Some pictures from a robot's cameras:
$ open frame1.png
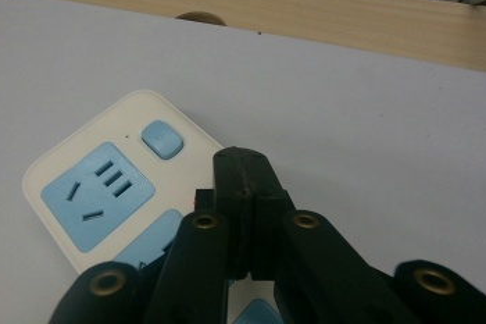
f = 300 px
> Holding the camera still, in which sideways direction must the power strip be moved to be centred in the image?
right
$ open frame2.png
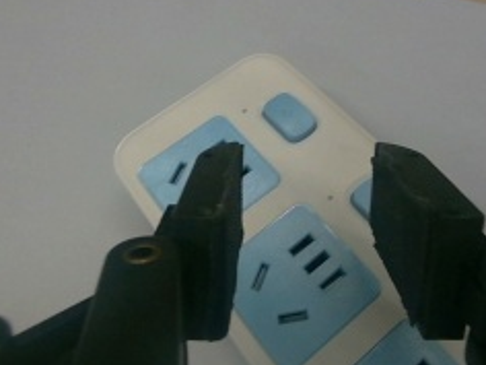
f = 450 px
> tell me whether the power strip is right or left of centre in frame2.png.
right
